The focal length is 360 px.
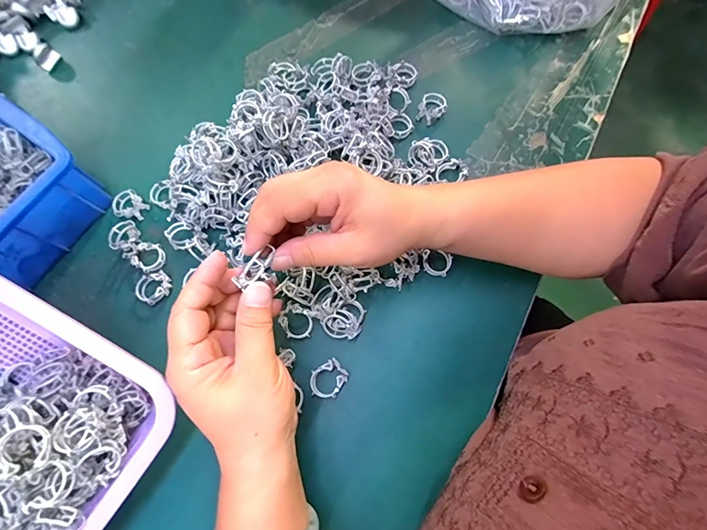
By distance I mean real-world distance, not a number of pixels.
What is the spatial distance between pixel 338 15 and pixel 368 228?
1.084 ft

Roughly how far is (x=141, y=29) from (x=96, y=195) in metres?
0.234

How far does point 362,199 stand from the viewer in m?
0.215

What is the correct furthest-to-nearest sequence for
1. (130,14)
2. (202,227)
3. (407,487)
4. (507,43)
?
1. (130,14)
2. (507,43)
3. (202,227)
4. (407,487)

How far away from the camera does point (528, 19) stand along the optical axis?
37.4 cm

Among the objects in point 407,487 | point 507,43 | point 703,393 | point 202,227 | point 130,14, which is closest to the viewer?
point 703,393

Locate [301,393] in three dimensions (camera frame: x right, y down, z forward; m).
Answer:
(-0.042, 0.103, 0.292)

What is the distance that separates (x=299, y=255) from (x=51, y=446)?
186 millimetres

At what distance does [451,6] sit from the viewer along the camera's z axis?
403 millimetres

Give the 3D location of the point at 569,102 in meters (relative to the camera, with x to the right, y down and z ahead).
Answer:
(0.216, -0.163, 0.364)

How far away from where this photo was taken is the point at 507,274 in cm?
31.0

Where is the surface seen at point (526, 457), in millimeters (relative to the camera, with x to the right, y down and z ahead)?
(94, 105, 197)

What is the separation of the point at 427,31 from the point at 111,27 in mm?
373

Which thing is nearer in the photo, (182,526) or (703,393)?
(703,393)

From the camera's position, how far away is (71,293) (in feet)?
1.090

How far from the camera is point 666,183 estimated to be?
25.7 cm

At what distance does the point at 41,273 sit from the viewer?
0.331m

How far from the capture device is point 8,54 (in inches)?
16.59

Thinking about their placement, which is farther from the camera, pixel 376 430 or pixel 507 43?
pixel 507 43

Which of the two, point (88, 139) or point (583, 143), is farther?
point (88, 139)

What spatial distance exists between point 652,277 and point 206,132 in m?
0.391

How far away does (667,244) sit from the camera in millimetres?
234

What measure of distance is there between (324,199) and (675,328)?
19.9 cm
